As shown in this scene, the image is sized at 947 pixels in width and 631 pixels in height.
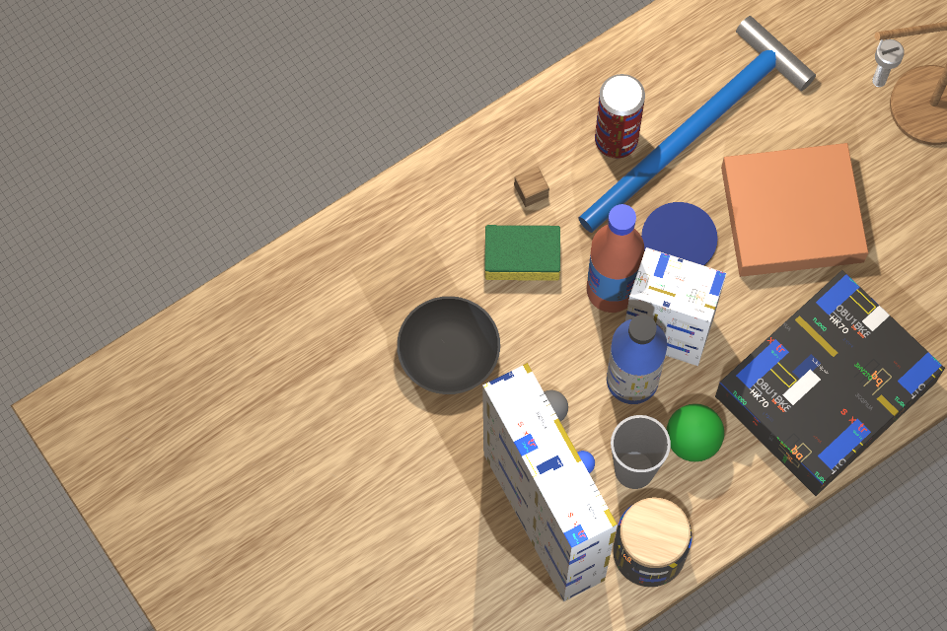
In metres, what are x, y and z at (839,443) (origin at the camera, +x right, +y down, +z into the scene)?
(0.414, 0.144, 2.505)

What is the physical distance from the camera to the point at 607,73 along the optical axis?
2.723m

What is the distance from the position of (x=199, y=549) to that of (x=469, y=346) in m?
0.391

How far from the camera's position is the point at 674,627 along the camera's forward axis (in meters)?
3.387

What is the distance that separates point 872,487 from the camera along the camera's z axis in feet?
11.340

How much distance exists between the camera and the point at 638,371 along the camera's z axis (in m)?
2.464

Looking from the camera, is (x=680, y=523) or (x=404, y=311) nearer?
(x=680, y=523)

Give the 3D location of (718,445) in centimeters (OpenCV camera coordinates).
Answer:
(27.8, 14.7, 252.0)

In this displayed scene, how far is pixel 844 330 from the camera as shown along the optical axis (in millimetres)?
2549

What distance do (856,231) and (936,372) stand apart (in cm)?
20.0

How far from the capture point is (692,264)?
8.101ft

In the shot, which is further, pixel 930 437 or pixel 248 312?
pixel 930 437

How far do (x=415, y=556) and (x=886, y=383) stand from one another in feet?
1.875

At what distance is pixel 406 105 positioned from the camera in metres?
3.676

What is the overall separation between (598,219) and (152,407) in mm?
570

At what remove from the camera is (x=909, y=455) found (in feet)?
11.394
